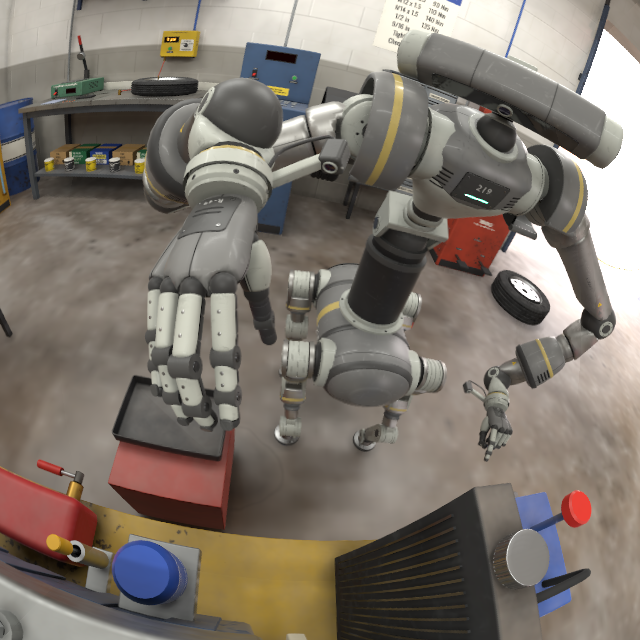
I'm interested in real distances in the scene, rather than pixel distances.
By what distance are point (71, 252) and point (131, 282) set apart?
59.8 centimetres

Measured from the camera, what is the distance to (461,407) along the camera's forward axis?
1.523m

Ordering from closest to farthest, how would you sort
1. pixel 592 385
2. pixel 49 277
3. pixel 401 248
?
1. pixel 401 248
2. pixel 49 277
3. pixel 592 385

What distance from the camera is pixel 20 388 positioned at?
1.003 meters

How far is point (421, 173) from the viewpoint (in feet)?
1.535

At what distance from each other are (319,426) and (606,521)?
1.721 m

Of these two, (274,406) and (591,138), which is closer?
(591,138)

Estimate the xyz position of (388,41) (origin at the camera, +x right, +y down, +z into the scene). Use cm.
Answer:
(54.7, -222.6, 196.5)

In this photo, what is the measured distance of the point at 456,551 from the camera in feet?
0.800

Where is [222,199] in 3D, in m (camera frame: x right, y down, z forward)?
(-0.063, -0.077, 0.198)

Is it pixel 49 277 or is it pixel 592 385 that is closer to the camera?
pixel 49 277

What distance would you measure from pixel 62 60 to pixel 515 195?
372.4 cm

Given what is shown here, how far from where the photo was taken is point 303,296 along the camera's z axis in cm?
111.2

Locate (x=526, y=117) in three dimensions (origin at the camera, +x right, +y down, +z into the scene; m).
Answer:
(0.285, -0.280, 0.337)

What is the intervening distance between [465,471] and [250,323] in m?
1.229

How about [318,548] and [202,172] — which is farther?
[318,548]

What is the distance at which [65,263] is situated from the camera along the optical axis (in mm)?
1607

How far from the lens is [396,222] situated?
0.687 meters

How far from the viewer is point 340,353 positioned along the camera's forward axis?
848mm

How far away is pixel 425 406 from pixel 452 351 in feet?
1.592

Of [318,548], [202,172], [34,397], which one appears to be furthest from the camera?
[34,397]

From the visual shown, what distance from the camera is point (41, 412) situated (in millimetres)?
976

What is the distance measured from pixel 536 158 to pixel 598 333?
42.9 centimetres
